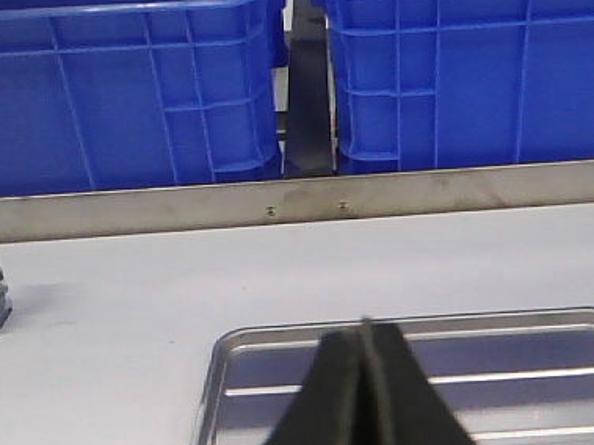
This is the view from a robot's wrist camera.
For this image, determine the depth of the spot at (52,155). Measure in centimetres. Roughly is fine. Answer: 60 centimetres.
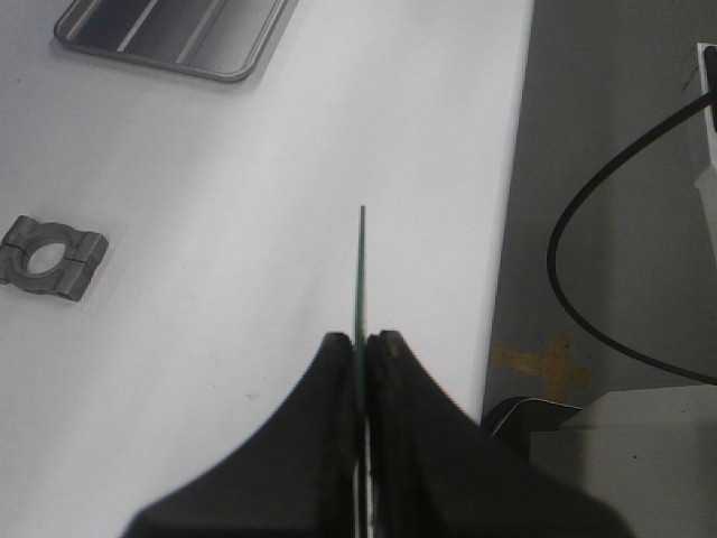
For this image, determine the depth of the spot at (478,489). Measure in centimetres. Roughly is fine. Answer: 6 centimetres.
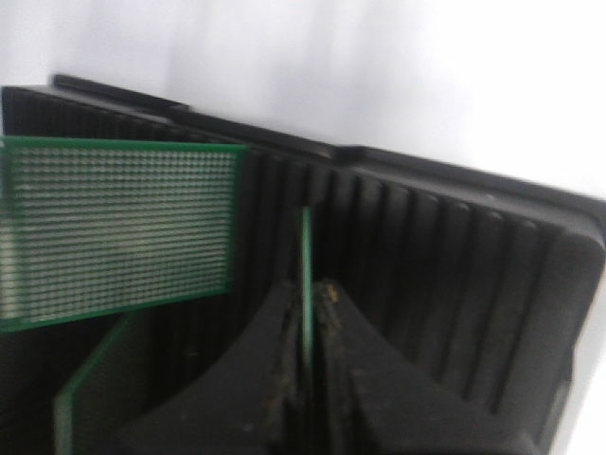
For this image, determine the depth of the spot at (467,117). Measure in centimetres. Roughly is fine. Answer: 17 centimetres.
